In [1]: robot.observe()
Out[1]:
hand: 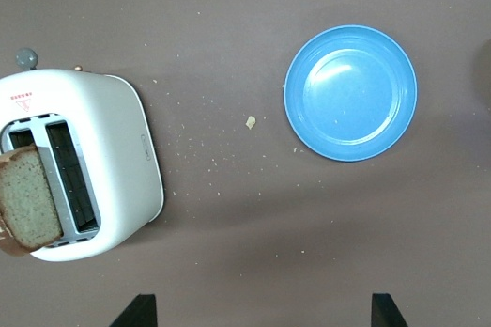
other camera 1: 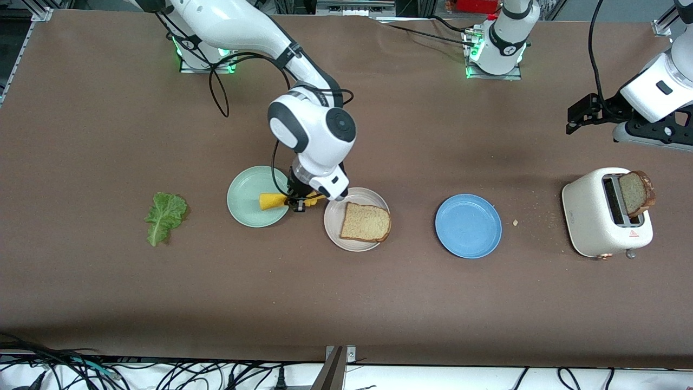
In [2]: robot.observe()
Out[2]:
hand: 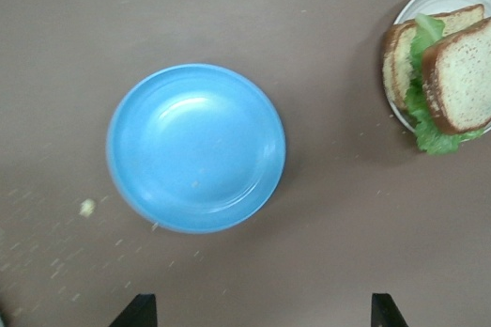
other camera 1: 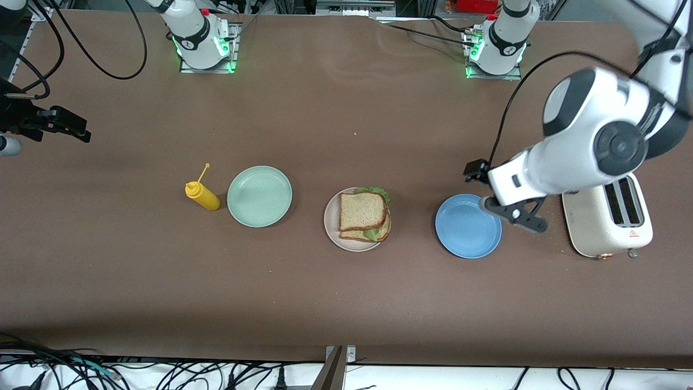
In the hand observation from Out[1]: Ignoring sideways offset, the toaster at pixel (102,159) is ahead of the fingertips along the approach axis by two hundred fifty-three millimetres.
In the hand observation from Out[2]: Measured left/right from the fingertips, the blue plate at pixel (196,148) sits one hundred millimetres to the left.
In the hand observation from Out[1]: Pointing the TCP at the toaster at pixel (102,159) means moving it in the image up.
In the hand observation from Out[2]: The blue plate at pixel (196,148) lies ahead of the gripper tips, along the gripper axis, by two hundred seventy-seven millimetres.
